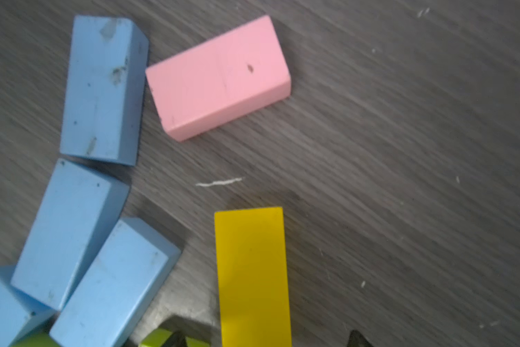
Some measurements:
[request] How far from the camera would you say the yellow block at (251,252) is?
[reply] 9.1 centimetres
[request] How far from the camera would you say the small block at (227,77) is?
[reply] 10.1 centimetres
[request] What is the true length of the small block at (227,77), not its size in pixels?
[reply] 5.9 centimetres
